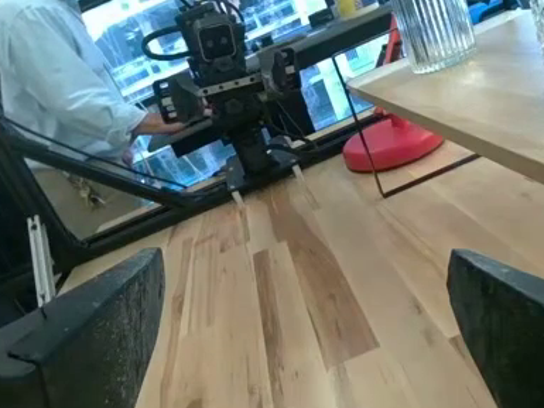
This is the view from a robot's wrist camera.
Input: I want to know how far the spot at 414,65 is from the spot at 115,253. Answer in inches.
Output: about 22.2 in
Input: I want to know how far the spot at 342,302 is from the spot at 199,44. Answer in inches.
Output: about 14.5 in
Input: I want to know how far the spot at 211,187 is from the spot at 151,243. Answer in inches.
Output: about 5.9 in
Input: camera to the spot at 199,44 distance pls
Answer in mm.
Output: about 578 mm
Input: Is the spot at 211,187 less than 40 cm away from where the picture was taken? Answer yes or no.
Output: no
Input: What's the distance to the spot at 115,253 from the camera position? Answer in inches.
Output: about 30.1 in
